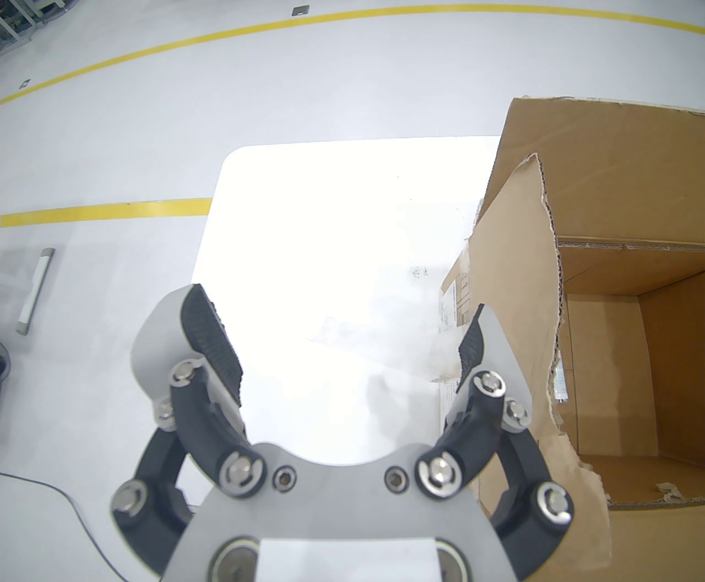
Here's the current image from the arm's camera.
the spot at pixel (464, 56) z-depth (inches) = 53.5
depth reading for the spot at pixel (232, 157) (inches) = 21.6
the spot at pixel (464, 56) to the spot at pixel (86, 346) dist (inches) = 95.7
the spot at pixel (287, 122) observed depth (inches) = 54.0
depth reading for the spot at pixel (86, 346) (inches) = 45.3
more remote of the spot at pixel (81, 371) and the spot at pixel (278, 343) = spot at pixel (81, 371)
